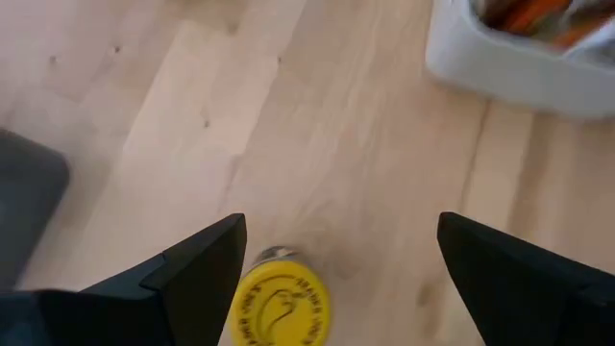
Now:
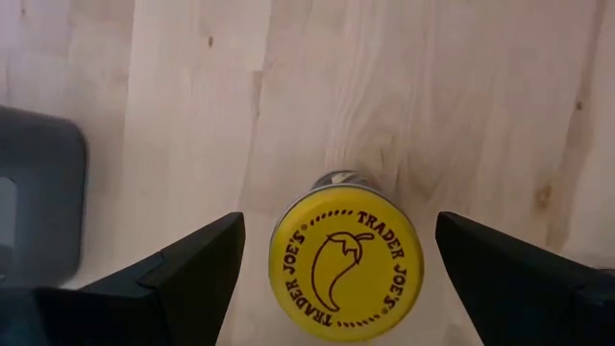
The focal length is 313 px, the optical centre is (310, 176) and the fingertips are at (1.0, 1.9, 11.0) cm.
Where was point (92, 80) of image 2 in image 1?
[95, 127]
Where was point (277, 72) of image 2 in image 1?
[251, 160]
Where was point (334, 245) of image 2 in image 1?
[278, 297]
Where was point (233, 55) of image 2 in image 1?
[221, 139]
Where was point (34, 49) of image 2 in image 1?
[51, 89]
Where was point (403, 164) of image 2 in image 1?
[332, 251]
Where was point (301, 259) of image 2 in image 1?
[254, 304]
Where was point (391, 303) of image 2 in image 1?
[307, 343]
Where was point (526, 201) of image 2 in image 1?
[413, 295]
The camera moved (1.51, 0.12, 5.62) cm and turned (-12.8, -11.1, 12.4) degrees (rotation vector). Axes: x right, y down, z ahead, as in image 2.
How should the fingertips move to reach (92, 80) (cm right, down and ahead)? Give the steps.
Match in image 1: (95, 127)
Lens distortion: small
Without the rotation = (95, 127) rotated by (12.8, 11.1, -12.4) degrees = (156, 101)
Shift in x = 156 - 92 = 64 px
Pixels from centre = 156 - 310 = -154 px
Depth = (focal length * move right - pixels from centre * move ahead) / shift = (313 * 1.51 - (-154) * 5.62) / 64 = (472.63 - (-865.48)) / 64 = 1338.11 / 64 = 20.9 cm
Right of the camera ~ -14.7 cm
Down from the camera ~ -6.5 cm
From the fingertips = (right, down, depth) - fingertips = (-14.7, -6.5, 20.9) - (1.0, 1.9, 11.0) = (-15.7, -8.4, 9.9) cm
Is that point where the fingertips would close? no
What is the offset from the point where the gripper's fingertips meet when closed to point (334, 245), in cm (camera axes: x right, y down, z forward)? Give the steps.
Match in image 1: (278, 297)
Lens distortion: small
Without the rotation = (278, 297) rotated by (12.8, 11.1, -12.4) degrees = (357, 220)
Shift in y = 220 - 245 = -25 px
Pixels from centre = 220 - 176 = 44 px
Depth = (focal length * move down - pixels from centre * move ahead) / shift = (313 * 0.12 - 44 * 5.62) / (-25) = (37.56 - 247.28) / (-25) = -209.72 / (-25) = 8.4 cm
Right of the camera = (x - centre x) * depth / focal length = (334 - 310) * 8.4 / 313 = 0.6 cm
Down from the camera = (y - centre y) * depth / focal length = (245 - 176) * 8.4 / 313 = 1.9 cm
From the fingertips = (right, down, depth) - fingertips = (0.6, 1.9, 8.4) - (1.0, 1.9, 11.0) = (-0.4, 0.0, -2.6) cm
Is that point where the fingertips would close? yes
